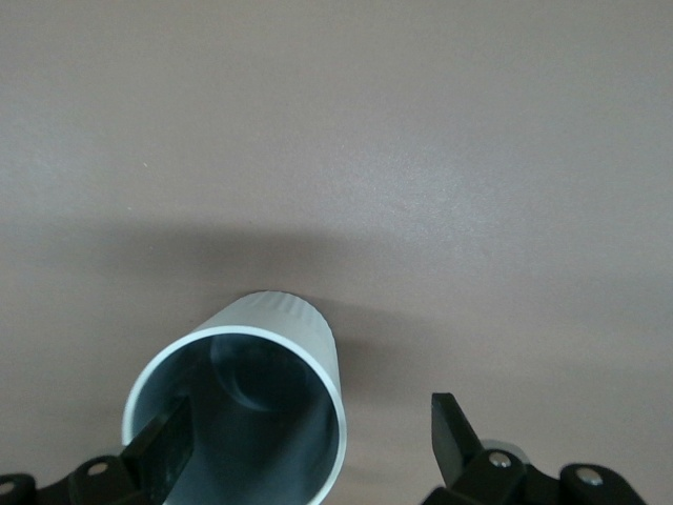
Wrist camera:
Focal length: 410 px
estimated depth of the cup at (x=247, y=410): 22.8 cm.
point (x=616, y=264) camera range: 23.5 cm.
d(the cup at (x=247, y=410), point (x=419, y=214)): 14.7 cm.
depth reading for point (x=419, y=214): 23.2 cm.
range to point (x=32, y=152): 22.7 cm.
range to point (x=38, y=376): 23.8 cm.
viewer distance to point (x=92, y=82): 22.4 cm.
